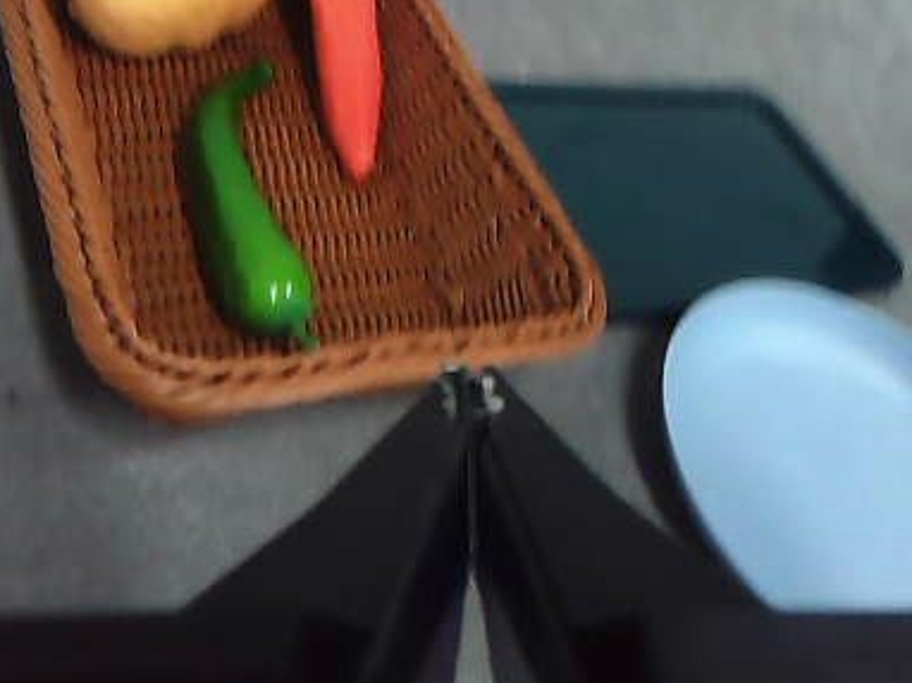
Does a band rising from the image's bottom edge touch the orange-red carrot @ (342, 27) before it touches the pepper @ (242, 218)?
No
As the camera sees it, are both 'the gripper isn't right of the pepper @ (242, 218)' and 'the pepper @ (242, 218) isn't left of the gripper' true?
No
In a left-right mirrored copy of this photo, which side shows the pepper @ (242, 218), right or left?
Right
